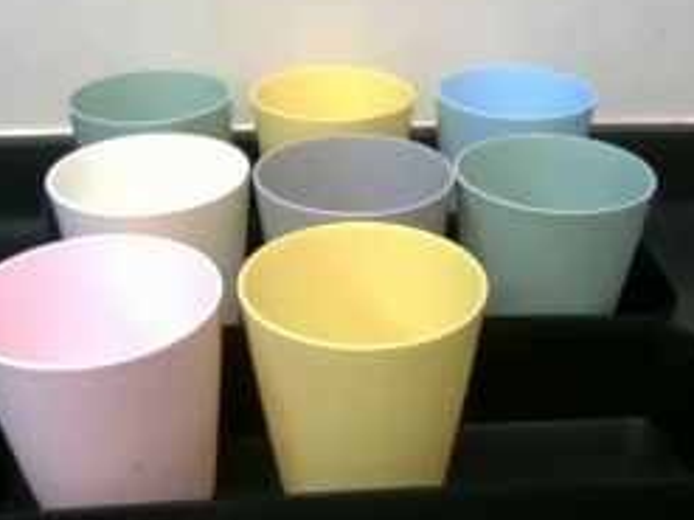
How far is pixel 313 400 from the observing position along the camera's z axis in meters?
0.26

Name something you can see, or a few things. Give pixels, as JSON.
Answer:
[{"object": "pink cup", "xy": [96, 366]}]

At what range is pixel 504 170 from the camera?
1.304 feet

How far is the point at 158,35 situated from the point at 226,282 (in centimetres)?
18.3

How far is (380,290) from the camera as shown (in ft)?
1.03

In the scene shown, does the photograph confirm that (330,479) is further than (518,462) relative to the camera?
No

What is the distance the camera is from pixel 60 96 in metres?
0.50

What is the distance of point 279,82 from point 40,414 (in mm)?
257

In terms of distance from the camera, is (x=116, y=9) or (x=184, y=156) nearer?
(x=184, y=156)

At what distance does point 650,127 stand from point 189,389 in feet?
1.13

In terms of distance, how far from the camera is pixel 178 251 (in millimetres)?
297

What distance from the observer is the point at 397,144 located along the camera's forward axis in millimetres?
386

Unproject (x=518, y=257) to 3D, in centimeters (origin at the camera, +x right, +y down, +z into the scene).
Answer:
(6.6, -0.1, 34.7)

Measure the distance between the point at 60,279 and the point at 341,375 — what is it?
0.343ft

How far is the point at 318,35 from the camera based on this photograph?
1.582ft

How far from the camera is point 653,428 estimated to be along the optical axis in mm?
350

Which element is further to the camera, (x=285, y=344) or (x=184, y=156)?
(x=184, y=156)

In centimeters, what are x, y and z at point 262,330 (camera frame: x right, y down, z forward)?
(-2.4, 2.1, 26.3)
